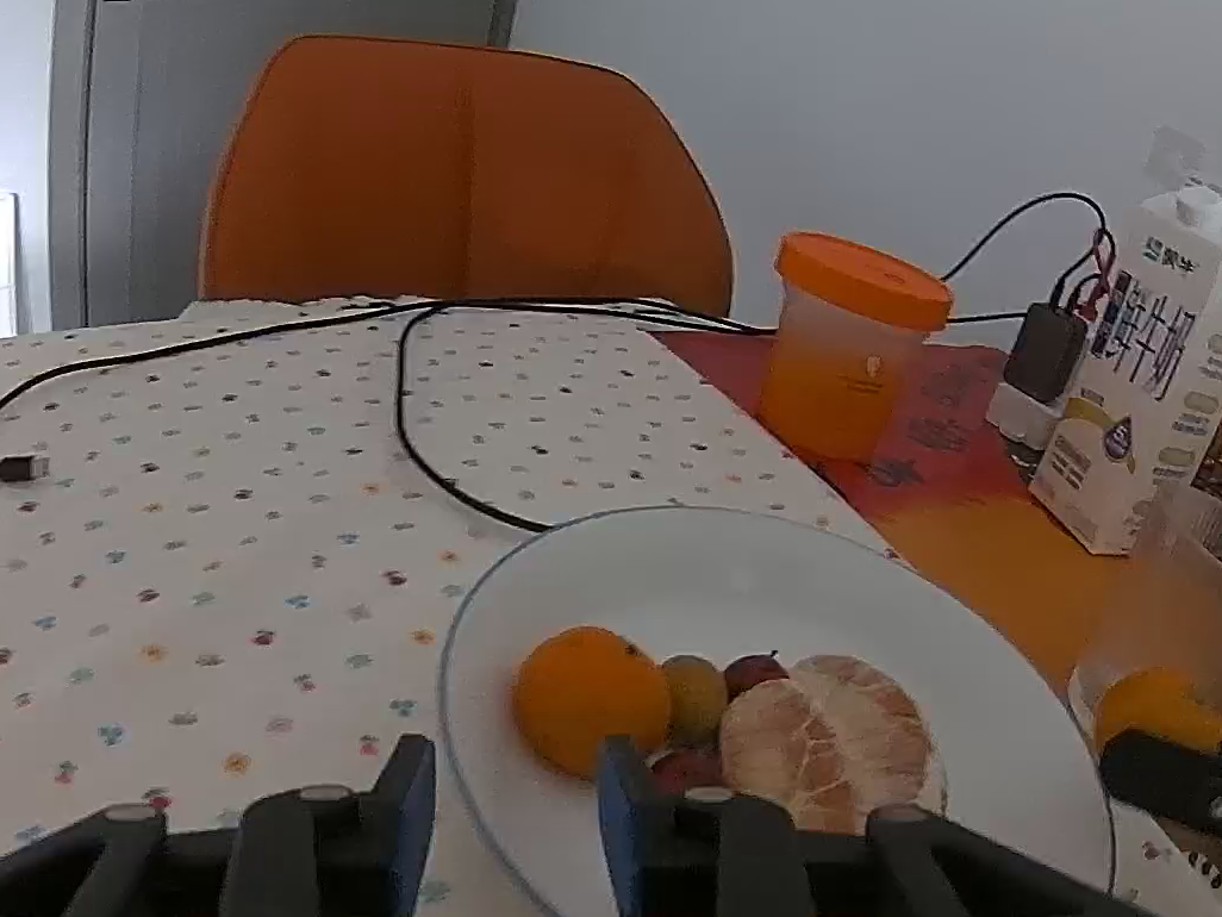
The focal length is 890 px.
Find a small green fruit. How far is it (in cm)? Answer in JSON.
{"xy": [693, 692], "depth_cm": 25.2}
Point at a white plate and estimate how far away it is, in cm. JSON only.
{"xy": [780, 572], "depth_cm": 31.2}
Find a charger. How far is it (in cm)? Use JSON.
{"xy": [1043, 357], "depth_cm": 54.4}
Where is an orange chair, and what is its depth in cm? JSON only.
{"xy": [466, 167], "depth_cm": 72.7}
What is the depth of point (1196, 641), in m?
0.26
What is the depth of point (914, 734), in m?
0.25
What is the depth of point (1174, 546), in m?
0.26
